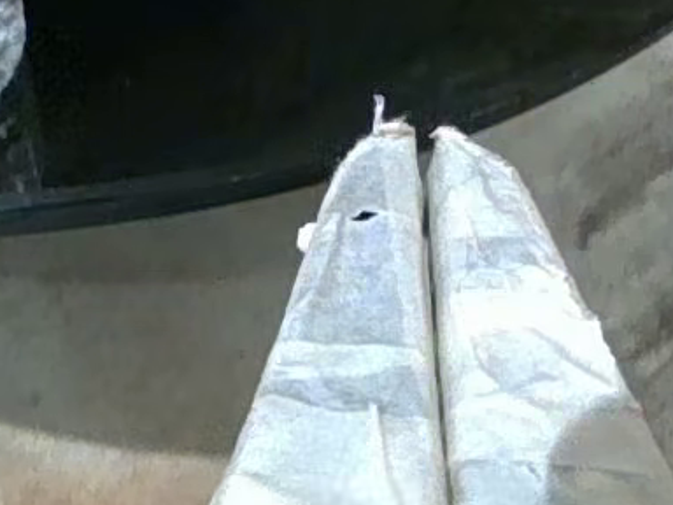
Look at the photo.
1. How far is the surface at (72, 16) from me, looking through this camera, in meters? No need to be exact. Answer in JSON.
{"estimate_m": 0.37}
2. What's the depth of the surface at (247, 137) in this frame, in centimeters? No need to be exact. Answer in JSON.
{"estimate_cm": 35}
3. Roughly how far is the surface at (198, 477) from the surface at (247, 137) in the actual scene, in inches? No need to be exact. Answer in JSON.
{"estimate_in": 17}
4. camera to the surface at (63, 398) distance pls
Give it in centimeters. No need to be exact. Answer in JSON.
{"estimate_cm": 76}
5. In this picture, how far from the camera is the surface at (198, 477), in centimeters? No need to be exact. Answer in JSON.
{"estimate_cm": 75}
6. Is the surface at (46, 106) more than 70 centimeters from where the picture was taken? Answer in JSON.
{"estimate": false}
